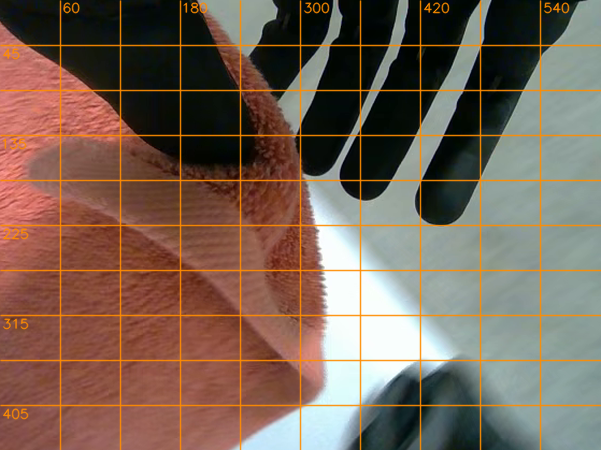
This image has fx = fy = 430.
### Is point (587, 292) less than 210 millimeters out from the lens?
No.

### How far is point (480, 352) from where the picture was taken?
Around 585 millimeters.

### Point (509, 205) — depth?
Around 535 millimeters.

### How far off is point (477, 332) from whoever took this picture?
Around 581 millimeters.

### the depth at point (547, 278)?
Around 532 millimeters.

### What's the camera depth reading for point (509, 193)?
Around 533 millimeters.

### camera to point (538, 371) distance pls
Around 557 millimeters.

